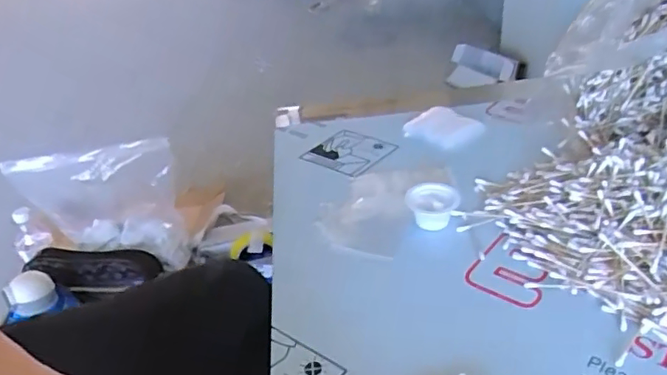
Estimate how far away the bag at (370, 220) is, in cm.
61.3
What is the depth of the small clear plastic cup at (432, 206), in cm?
58.8
